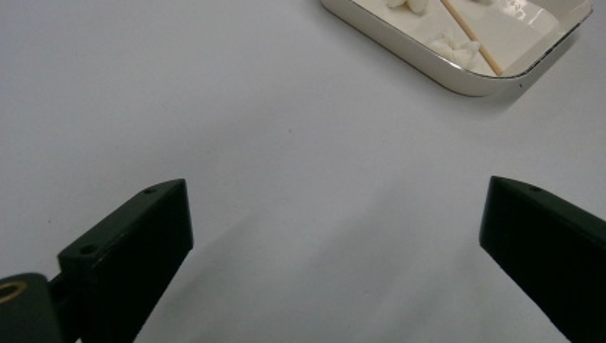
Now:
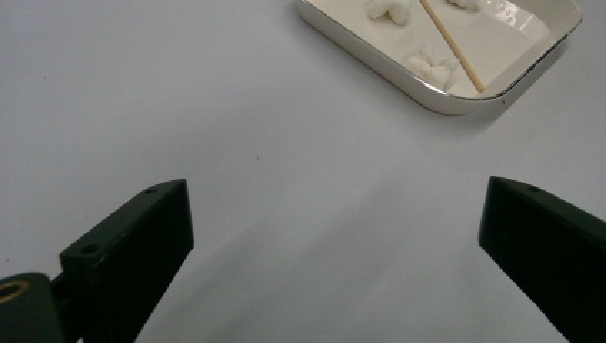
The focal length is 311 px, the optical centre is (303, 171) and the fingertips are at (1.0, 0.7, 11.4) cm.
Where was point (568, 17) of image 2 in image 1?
[577, 10]
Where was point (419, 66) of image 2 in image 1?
[441, 49]
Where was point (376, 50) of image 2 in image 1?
[401, 32]
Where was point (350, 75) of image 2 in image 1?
[374, 58]
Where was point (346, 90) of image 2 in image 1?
[371, 72]
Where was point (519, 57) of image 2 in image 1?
[531, 47]
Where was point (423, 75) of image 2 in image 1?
[446, 56]
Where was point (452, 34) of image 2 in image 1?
[468, 23]
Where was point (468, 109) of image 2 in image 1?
[488, 90]
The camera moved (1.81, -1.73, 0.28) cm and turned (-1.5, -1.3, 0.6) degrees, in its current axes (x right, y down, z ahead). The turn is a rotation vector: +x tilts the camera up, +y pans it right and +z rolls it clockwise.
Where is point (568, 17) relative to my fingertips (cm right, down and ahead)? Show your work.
Same point in image 1: (577, 10)
Lens distortion: small
With the camera's turn undone = (577, 10) rotated by (1.5, 1.3, -0.6) degrees = (592, -7)
Parallax in x = 592 - 568 = 24 px
Pixels from centre = 592 - 303 = 289 px
Depth = (focal length × move right - pixels from centre × move ahead) / parallax = (311 × 1.81 - 289 × 0.28) / 24 = (562.91 - 80.92) / 24 = 481.99 / 24 = 20.1 cm
Right of the camera = (x - centre x) × depth / focal length = (568 - 303) × 20.1 / 311 = 17.1 cm
Down from the camera = (y - centre y) × depth / focal length = (17 - 171) × 20.1 / 311 = -10.0 cm
Offset = (right, down, depth) - fingertips = (17.1, -10.0, 20.1) - (1.0, 0.7, 11.4) = (16.1, -10.7, 8.7) cm
Would the fingertips close on that exact spot? no
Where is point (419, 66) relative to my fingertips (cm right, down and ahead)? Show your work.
Same point in image 1: (441, 49)
Lens distortion: small
With the camera's turn undone = (441, 49) rotated by (1.5, 1.3, -0.6) degrees = (450, 37)
Parallax in x = 450 - 419 = 31 px
Pixels from centre = 450 - 303 = 147 px
Depth = (focal length × move right - pixels from centre × move ahead) / parallax = (311 × 1.81 - 147 × 0.28) / 31 = (562.91 - 41.16) / 31 = 521.75 / 31 = 16.8 cm
Right of the camera = (x - centre x) × depth / focal length = (419 - 303) × 16.8 / 311 = 6.3 cm
Down from the camera = (y - centre y) × depth / focal length = (66 - 171) × 16.8 / 311 = -5.7 cm
Offset = (right, down, depth) - fingertips = (6.3, -5.7, 16.8) - (1.0, 0.7, 11.4) = (5.3, -6.4, 5.4) cm
Would the fingertips close on that exact spot? no
